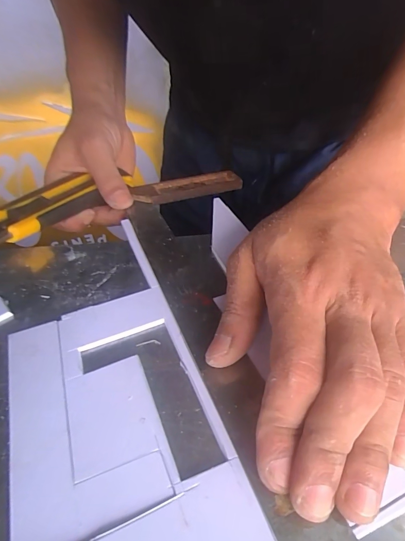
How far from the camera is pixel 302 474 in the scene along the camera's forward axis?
0.109 m

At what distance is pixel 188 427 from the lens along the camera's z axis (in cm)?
13.9

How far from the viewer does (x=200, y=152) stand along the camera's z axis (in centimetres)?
53.8

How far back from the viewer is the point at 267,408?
0.120 metres

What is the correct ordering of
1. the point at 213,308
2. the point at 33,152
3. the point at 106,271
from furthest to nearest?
1. the point at 33,152
2. the point at 106,271
3. the point at 213,308

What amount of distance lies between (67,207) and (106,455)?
0.655ft

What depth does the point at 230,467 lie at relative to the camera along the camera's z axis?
12.3 centimetres

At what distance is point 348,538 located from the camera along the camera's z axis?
10.3 centimetres

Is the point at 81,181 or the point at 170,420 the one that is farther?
the point at 81,181

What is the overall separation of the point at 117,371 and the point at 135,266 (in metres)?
0.083

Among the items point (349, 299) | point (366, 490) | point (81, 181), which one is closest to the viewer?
point (366, 490)

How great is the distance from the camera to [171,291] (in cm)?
19.8

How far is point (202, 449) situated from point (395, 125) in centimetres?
21.5

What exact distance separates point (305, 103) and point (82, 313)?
0.402m

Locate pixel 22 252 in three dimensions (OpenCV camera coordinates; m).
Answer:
(-0.128, -0.012, 0.239)

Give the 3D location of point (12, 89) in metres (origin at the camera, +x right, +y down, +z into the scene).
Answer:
(-0.430, -0.406, 0.799)

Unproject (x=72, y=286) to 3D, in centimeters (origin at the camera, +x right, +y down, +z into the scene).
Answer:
(-8.3, 1.1, 21.2)

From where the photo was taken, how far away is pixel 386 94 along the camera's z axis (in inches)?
8.81

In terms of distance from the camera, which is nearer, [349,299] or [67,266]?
[349,299]

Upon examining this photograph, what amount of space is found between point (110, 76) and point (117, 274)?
224 millimetres

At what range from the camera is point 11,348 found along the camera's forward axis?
0.172 m

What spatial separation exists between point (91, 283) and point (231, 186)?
162mm

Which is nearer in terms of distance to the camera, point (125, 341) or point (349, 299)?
point (349, 299)
